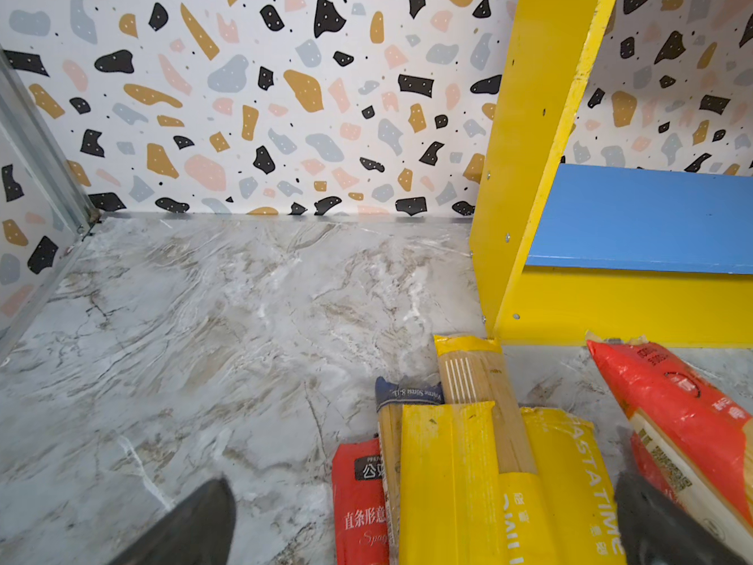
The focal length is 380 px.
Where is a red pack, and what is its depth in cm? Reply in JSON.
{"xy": [357, 459], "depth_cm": 35.8}
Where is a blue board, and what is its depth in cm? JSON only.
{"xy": [624, 219], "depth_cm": 46.8}
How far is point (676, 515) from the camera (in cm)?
7.7
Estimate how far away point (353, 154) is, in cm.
61.8
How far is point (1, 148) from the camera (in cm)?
49.5
